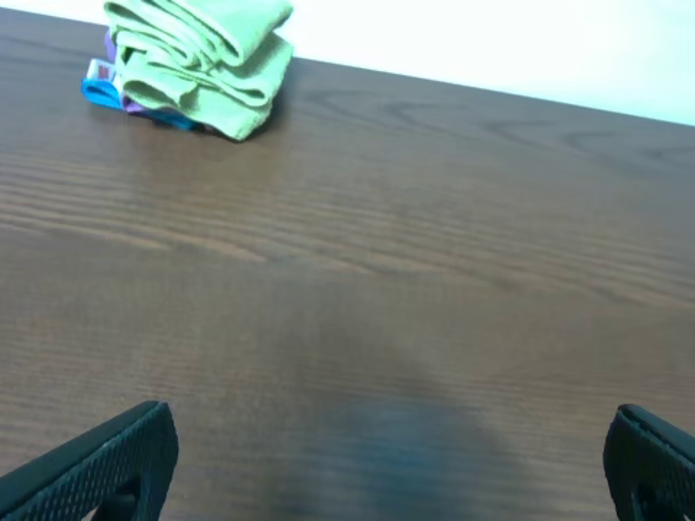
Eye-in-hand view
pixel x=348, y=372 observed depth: 26.6 cm
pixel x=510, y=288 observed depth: 33.1 cm
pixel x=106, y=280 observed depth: 29.5 cm
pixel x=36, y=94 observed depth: 43.6 cm
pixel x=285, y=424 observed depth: 24.1 cm
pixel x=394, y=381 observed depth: 26.6 cm
